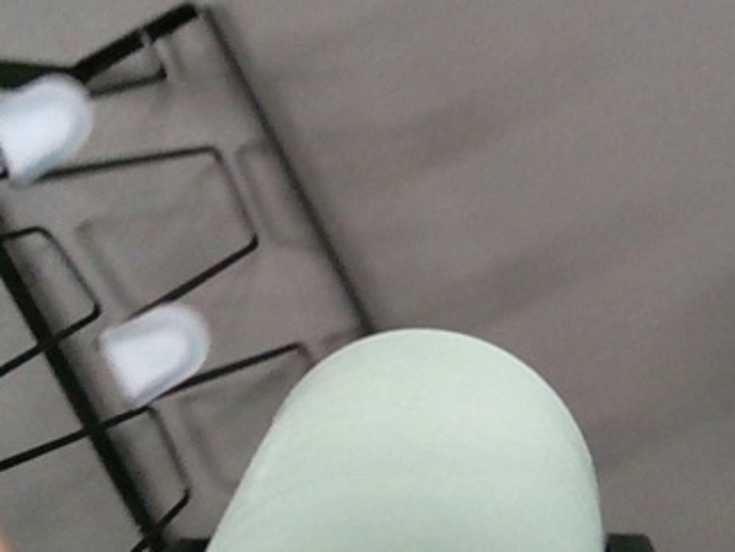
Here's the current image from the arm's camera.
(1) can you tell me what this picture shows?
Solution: it shows a black wire rack with white rounded tips on a grey surface, with a big pale green rounded object close to the camera.
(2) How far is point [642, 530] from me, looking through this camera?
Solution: The camera is 0.37 m from point [642, 530].
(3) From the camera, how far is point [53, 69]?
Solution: 0.37 m or so.
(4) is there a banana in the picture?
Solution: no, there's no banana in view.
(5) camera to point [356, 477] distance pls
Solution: Looks like 0.12 m.
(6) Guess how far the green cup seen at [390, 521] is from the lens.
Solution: Somewhere near 0.11 m.
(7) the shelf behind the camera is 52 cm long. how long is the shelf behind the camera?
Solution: 52 cm
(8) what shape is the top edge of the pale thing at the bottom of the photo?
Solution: its top edge is a smooth, rounded curve.
